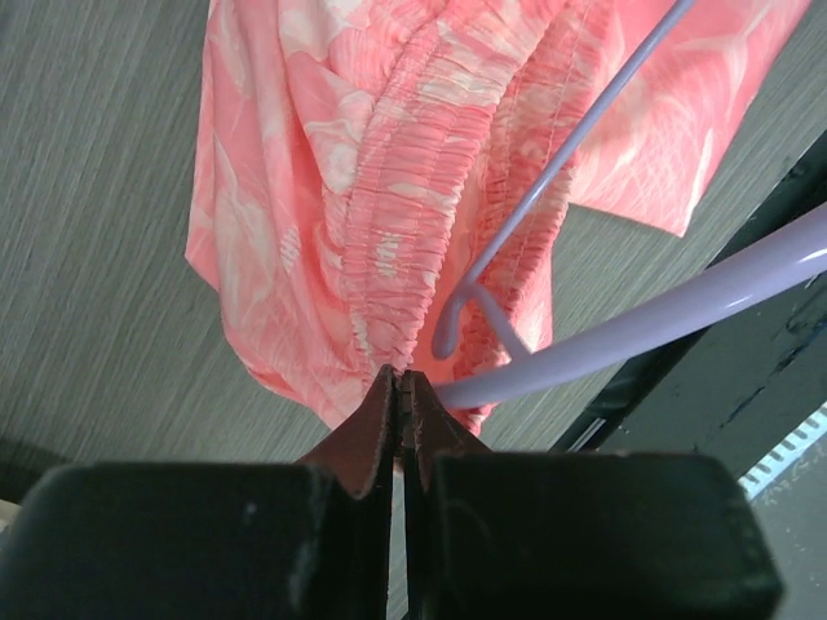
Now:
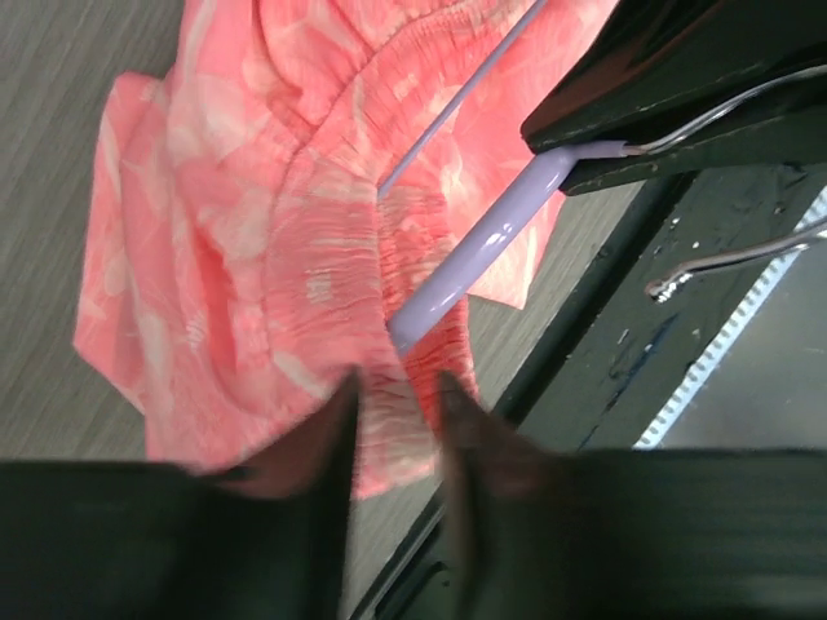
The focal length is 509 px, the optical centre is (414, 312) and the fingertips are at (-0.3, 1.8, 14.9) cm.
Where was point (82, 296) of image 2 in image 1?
[193, 206]
